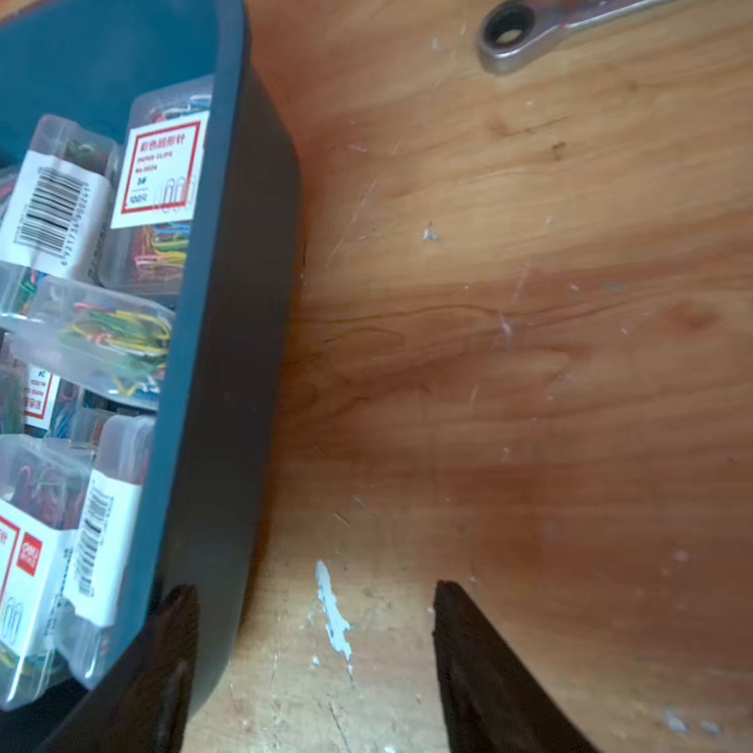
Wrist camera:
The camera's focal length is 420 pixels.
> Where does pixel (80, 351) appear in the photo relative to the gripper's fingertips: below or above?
In the photo, pixel (80, 351) is above the gripper's fingertips.
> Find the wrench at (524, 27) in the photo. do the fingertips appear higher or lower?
The fingertips are lower in the photo.
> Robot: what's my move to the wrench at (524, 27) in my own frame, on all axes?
Estimate: 7.1 cm to the right, 12.2 cm up and 12.0 cm forward.
